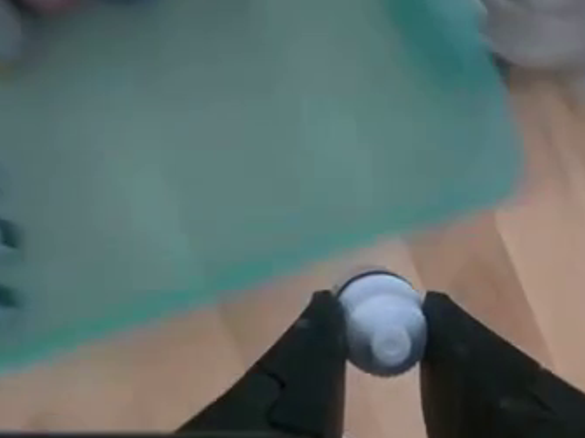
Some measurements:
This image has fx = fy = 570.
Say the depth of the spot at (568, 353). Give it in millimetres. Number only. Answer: 277
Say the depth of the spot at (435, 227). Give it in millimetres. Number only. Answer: 274
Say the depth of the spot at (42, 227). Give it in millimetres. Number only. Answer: 254
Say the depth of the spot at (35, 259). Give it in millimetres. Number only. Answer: 252
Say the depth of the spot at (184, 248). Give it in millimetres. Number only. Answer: 260
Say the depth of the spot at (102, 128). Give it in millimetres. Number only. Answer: 261
